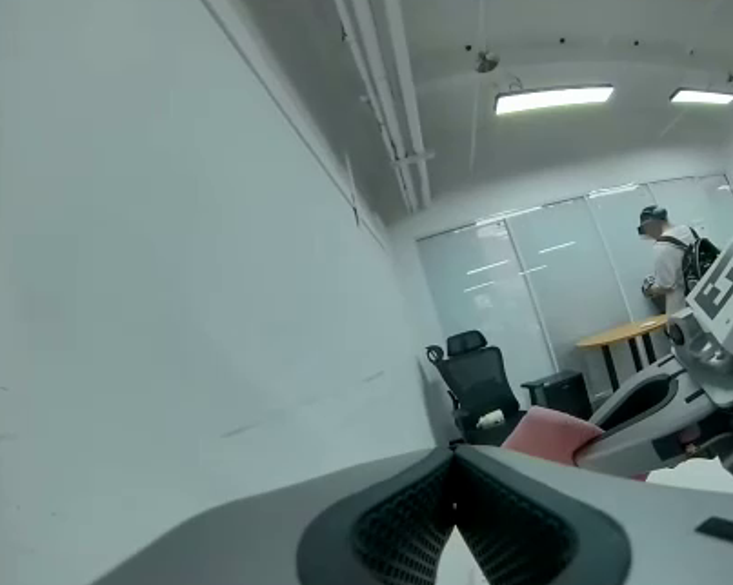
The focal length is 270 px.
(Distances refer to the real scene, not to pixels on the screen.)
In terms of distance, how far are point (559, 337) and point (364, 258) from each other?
2.336 metres

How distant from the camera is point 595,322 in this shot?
2378 mm

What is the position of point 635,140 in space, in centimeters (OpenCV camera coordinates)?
(366.3, -238.7, 247.9)

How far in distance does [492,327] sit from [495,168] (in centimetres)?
205.1

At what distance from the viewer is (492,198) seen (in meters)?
3.029

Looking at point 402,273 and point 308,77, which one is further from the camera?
point 402,273

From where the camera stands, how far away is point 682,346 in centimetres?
10.6

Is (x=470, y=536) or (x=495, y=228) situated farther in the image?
(x=495, y=228)

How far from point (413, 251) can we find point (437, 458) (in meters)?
3.214

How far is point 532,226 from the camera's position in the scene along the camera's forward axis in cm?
282.4

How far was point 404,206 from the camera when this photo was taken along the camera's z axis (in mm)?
3336

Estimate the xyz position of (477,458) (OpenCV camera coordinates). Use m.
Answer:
(0.039, 0.063, 0.086)

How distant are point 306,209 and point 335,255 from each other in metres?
0.262

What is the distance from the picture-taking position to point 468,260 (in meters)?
3.008

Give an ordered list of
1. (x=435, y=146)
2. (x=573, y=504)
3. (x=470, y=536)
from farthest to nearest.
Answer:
(x=435, y=146) → (x=470, y=536) → (x=573, y=504)

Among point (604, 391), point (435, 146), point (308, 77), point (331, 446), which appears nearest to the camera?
point (331, 446)

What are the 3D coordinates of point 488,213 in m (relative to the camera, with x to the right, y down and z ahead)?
(1.417, -0.986, 3.013)

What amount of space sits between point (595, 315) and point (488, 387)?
1742 millimetres

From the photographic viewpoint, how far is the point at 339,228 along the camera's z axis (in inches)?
60.41

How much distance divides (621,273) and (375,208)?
3.039 metres

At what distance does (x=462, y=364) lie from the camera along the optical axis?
7.175 ft

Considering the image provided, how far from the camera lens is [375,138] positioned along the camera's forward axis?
2.737 m

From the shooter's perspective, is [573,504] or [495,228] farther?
[495,228]
